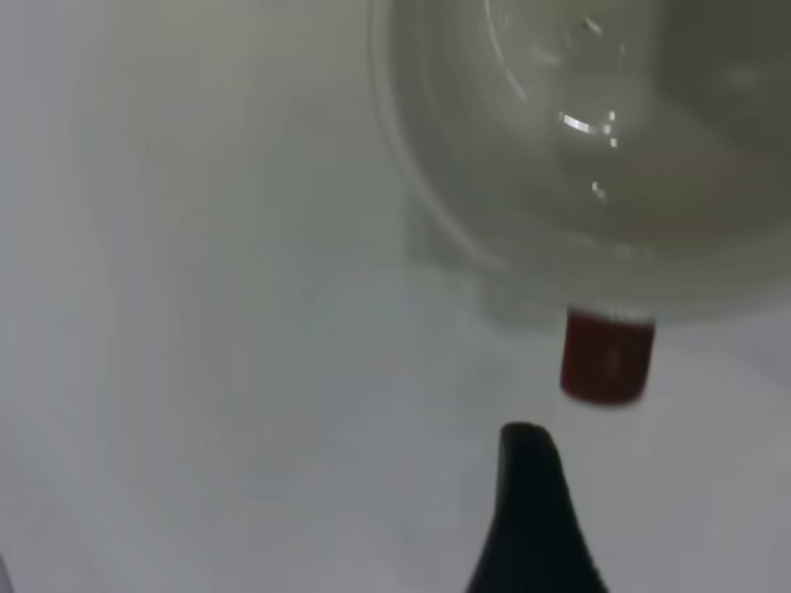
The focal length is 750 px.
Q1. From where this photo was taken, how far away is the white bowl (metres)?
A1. The depth of the white bowl is 0.214 m.

